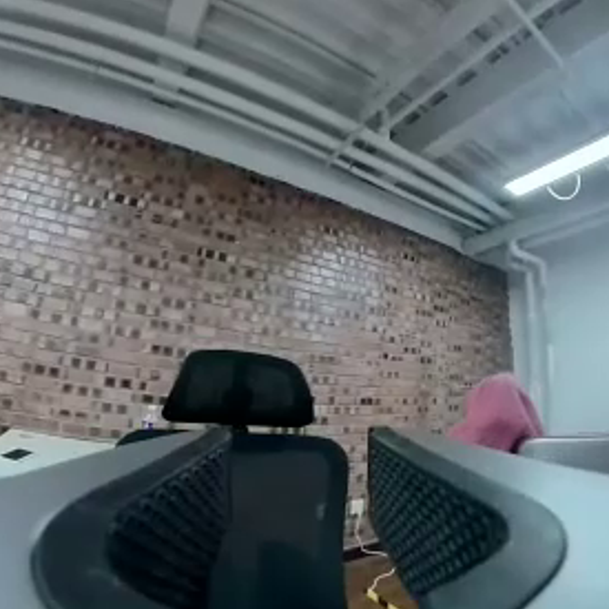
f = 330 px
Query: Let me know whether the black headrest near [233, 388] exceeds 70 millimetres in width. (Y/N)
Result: Y
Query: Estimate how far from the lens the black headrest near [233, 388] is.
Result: The black headrest near [233, 388] sits about 27.8 inches away.
